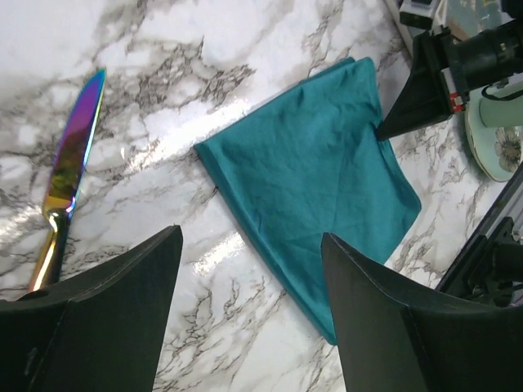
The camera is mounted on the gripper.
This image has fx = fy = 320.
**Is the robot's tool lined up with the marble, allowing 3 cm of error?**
no

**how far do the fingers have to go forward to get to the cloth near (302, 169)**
roughly 16.1 cm

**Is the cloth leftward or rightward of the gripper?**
right

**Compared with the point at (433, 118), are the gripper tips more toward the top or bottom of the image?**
bottom

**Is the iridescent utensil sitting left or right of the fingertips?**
left

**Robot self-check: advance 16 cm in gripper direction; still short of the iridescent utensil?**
no

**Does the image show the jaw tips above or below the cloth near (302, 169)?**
below

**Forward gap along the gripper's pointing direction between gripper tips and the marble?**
roughly 19.4 cm

